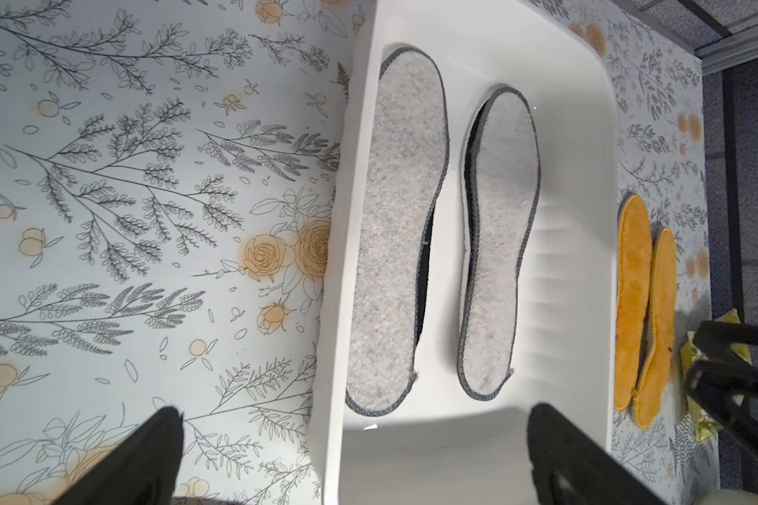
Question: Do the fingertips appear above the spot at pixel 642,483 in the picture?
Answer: Yes

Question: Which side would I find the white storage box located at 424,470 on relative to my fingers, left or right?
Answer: Right

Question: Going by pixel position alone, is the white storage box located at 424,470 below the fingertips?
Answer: Yes

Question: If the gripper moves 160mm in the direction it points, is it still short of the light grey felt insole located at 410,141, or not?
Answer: Yes

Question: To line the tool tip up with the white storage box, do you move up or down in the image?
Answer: Down

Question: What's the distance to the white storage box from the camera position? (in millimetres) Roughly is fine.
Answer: 273mm

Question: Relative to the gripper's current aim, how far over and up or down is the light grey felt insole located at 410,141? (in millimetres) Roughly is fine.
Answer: 46mm to the right, 15mm up

